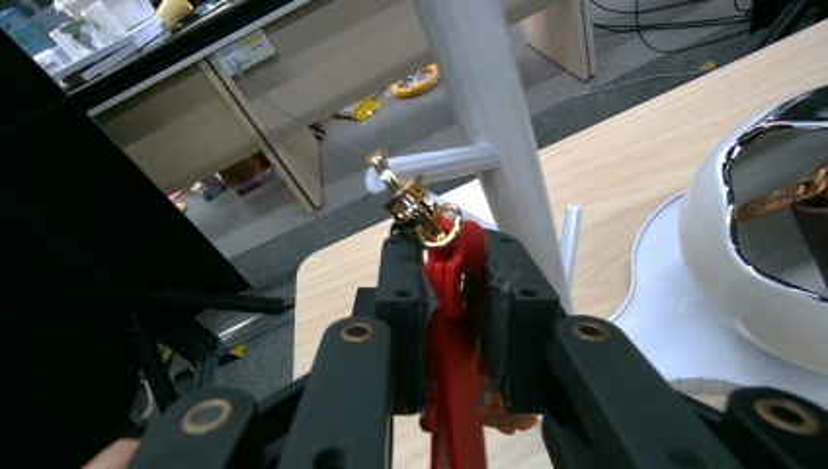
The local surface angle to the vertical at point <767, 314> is 3 deg.
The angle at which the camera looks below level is 39 deg.
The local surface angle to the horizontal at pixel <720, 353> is 5 deg.
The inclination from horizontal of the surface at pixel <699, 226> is 68 deg.
